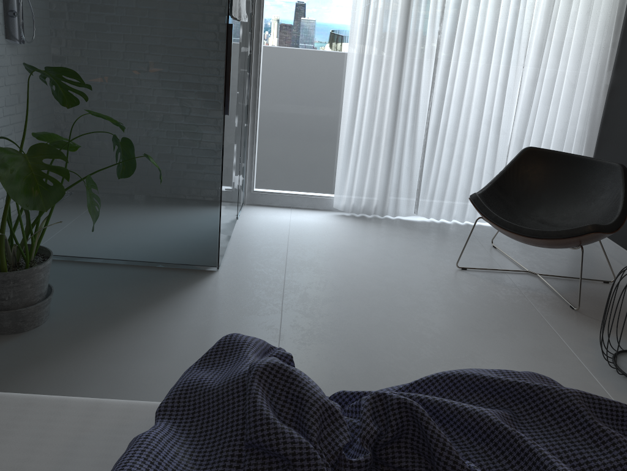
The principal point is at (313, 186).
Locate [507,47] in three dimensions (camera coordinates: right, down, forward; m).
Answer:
(1.33, -0.95, 3.70)

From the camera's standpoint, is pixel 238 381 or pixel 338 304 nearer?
pixel 238 381

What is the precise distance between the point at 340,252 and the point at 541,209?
1245 mm

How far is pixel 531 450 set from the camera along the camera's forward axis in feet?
2.83

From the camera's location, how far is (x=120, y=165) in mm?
2451

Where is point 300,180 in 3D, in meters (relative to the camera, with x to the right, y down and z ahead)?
(-0.09, -0.05, 4.06)

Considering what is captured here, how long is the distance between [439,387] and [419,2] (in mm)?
3037

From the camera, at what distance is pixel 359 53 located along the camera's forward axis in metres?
3.68

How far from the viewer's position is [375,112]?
12.4ft

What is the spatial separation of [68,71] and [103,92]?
522 millimetres

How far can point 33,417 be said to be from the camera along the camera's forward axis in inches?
43.8

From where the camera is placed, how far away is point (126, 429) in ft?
3.62

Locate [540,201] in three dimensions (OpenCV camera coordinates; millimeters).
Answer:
(1393, 87, 3312)

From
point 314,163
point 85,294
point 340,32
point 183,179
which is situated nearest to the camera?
point 85,294

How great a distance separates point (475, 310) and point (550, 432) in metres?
1.79

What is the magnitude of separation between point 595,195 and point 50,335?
9.60 feet

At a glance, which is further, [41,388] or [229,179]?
[229,179]

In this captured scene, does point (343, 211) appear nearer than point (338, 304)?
No

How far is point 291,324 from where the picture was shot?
242 cm

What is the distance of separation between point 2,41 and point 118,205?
945mm

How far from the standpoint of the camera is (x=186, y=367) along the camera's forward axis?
6.70ft

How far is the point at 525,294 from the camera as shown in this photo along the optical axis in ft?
9.60

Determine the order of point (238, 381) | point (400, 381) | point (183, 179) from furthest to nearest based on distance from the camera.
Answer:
point (183, 179)
point (400, 381)
point (238, 381)
